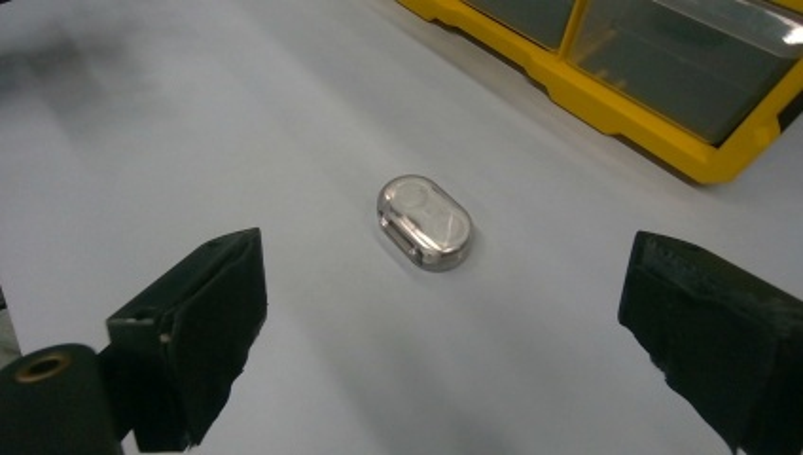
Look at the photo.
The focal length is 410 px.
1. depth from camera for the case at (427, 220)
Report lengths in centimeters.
23.7 centimeters
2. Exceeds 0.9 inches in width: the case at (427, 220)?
Yes
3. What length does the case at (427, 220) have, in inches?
2.5 inches
